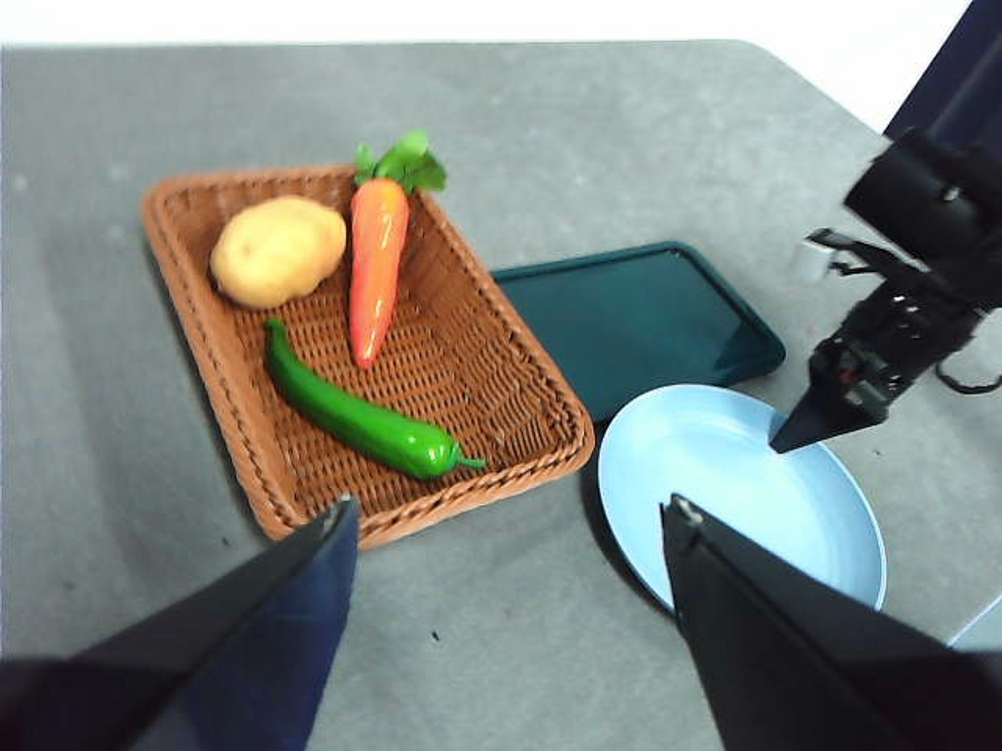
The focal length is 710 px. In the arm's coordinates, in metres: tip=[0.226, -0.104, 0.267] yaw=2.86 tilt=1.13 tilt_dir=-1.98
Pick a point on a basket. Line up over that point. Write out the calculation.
Basket: pixel (517, 352)
Where the gripper would land: below the picture
Error right in the picture ~ 0.053 m
Error up in the picture ~ 0.251 m
Picture right, in the arm's axes = (cos(yaw), sin(yaw)) = (cos(2.86), sin(2.86)) = (-0.961, 0.278)
Picture up, in the arm's axes = (-sin(yaw), cos(yaw)) = (-0.278, -0.961)
Move = error right * picture right + error up * picture up = 0.053 * (-0.961, 0.278) + 0.251 * (-0.278, -0.961) = (-0.121, -0.226) m
Target = tip + move = (0.226, -0.104) + (-0.121, -0.226) = (0.105, -0.330) m
Distance to move = sqrt((-0.121)**2 + (-0.226)**2) = 0.256 m
Already lined up (within 0.02 m)? 0.256 >= 0.02, so no
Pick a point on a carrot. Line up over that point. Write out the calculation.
Carrot: pixel (373, 266)
Where the gripper would land: below the picture
Error right in the picture ~ -0.044 m
Error up in the picture ~ 0.311 m
Picture right, in the arm's axes = (cos(yaw), sin(yaw)) = (cos(2.86), sin(2.86)) = (-0.961, 0.278)
Picture up, in the arm's axes = (-sin(yaw), cos(yaw)) = (-0.278, -0.961)
Move = error right * picture right + error up * picture up = -0.044 * (-0.961, 0.278) + 0.311 * (-0.278, -0.961) = (-0.044, -0.311) m
Target = tip + move = (0.226, -0.104) + (-0.044, -0.311) = (0.182, -0.415) m
Distance to move = sqrt((-0.044)**2 + (-0.311)**2) = 0.314 m
Already lined up (within 0.02 m)? 0.314 >= 0.02, so no
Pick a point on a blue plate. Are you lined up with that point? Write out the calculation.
Blue plate: pixel (689, 454)
Where the gripper would land: below the picture
Error right in the picture ~ 0.196 m
Error up in the picture ~ 0.238 m
Picture right, in the arm's axes = (cos(yaw), sin(yaw)) = (cos(2.86), sin(2.86)) = (-0.961, 0.278)
Picture up, in the arm's axes = (-sin(yaw), cos(yaw)) = (-0.278, -0.961)
Move = error right * picture right + error up * picture up = 0.196 * (-0.961, 0.278) + 0.238 * (-0.278, -0.961) = (-0.255, -0.174) m
Target = tip + move = (0.226, -0.104) + (-0.255, -0.174) = (-0.029, -0.278) m
Distance to move = sqrt((-0.255)**2 + (-0.174)**2) = 0.309 m
Lined up (within 0.02 m)? 0.309 >= 0.02, so no
